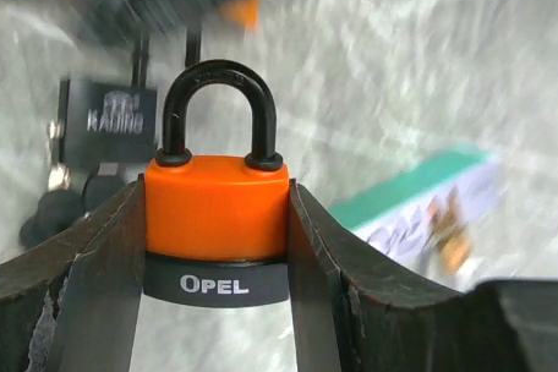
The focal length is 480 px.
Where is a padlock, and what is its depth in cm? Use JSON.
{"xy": [217, 211], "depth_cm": 13.2}
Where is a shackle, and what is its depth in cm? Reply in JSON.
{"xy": [217, 71], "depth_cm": 13.6}
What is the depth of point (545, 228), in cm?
55.8
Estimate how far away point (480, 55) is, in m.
0.465
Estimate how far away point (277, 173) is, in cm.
13.9
